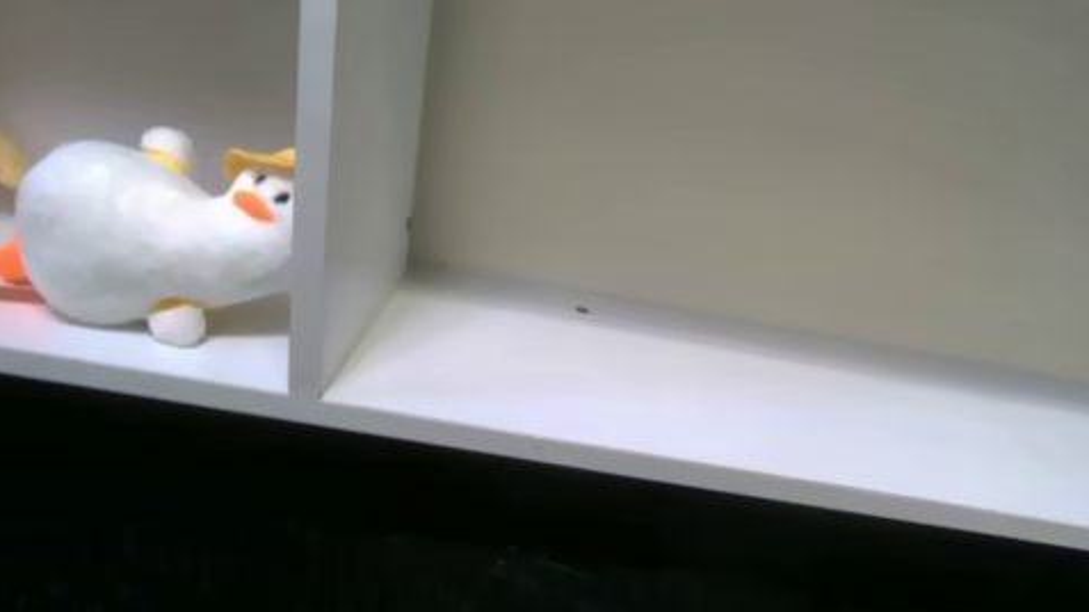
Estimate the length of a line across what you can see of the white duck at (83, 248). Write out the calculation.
Actual size ~ 7.4 cm
Edges: (72, 318), (102, 142)
Size in the image = sqrt((102 - 72)**2 + (318 - 142)**2) = 179 px
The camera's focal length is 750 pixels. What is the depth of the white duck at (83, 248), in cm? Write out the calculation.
Distance from the camera = focal length * actual size / size in the image = 750 * 7.4 / 179 = 31.0 cm
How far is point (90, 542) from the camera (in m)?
0.342
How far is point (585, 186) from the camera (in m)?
0.453
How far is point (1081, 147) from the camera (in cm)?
44.5
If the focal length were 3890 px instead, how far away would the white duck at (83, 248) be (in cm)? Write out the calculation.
Distance from the camera = focal length * actual size / size in the image = 3890 * 7.4 / 179 = 160.8 cm
